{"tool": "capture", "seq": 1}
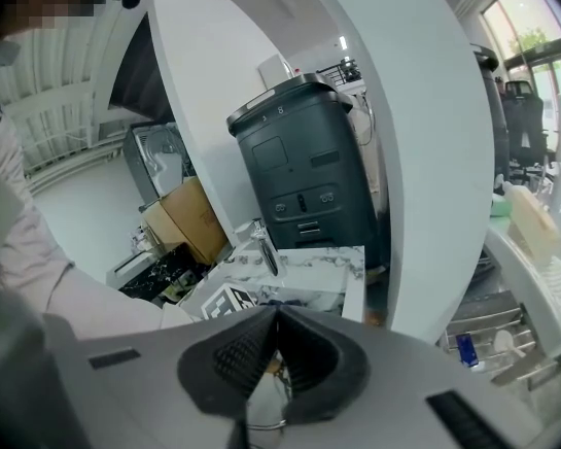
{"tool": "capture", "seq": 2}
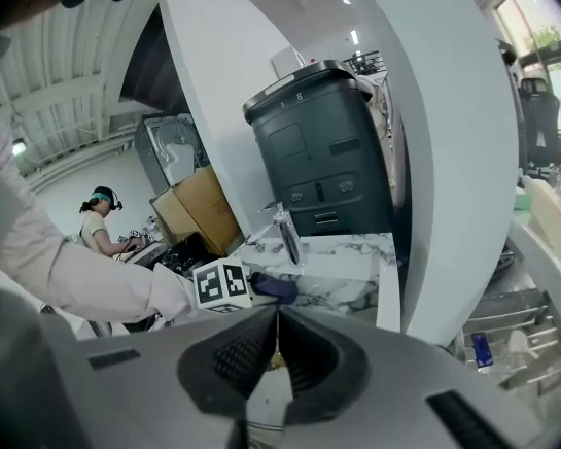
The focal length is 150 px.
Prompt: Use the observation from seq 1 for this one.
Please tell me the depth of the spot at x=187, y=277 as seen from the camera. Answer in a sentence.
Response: In camera coordinates, the spot at x=187, y=277 has a depth of 118.4 cm.

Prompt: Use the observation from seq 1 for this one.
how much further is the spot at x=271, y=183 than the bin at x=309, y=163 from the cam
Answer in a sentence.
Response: The depth offset of the spot at x=271, y=183 relative to the bin at x=309, y=163 is 11.0 cm.

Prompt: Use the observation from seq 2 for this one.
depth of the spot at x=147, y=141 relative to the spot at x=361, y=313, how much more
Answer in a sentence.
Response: The spot at x=147, y=141 is farther from the camera than the spot at x=361, y=313 by 78.3 cm.

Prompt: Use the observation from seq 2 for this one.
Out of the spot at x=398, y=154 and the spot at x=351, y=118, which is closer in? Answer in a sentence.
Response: Comparing the spot at x=398, y=154 with the spot at x=351, y=118, the nearer to the camera is the spot at x=351, y=118.

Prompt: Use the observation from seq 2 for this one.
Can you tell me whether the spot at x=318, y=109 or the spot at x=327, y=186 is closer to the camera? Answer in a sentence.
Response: Weighing the spot at x=318, y=109 against the spot at x=327, y=186 for camera distance, the nearer is the spot at x=318, y=109.

